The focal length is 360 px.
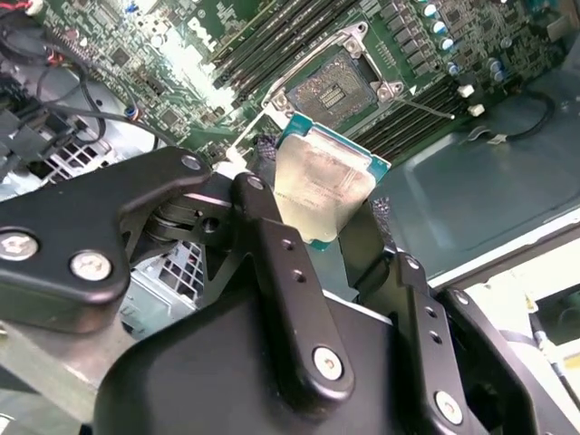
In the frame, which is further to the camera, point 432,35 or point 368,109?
point 368,109

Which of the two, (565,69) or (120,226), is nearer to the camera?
(120,226)

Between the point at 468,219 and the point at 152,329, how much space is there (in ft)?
0.97

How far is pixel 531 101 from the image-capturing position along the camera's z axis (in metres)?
0.27

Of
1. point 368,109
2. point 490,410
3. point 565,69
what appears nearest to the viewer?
point 490,410

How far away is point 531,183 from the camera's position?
22.5 cm

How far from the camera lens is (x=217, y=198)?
104 mm

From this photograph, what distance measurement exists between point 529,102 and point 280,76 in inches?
7.65

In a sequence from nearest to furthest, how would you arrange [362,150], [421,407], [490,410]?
[421,407] → [490,410] → [362,150]

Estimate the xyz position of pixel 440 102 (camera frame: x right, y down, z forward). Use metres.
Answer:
(0.127, -0.094, 0.298)

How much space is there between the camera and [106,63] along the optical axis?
28.9 cm

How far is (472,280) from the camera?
0.21 metres

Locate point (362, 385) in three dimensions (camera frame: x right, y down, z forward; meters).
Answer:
(0.015, 0.034, 0.071)

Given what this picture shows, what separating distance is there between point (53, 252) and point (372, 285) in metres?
0.10

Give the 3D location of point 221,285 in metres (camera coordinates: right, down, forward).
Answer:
(-0.018, 0.019, 0.097)

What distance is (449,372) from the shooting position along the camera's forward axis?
0.08m

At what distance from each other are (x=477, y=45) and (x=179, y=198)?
0.914 ft

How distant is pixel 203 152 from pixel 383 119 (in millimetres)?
164

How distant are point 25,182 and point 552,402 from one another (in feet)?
1.05

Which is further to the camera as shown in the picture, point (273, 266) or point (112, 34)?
point (112, 34)

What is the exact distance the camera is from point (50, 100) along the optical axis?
29.7cm

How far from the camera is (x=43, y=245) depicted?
0.196ft

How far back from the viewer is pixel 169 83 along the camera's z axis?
0.974ft
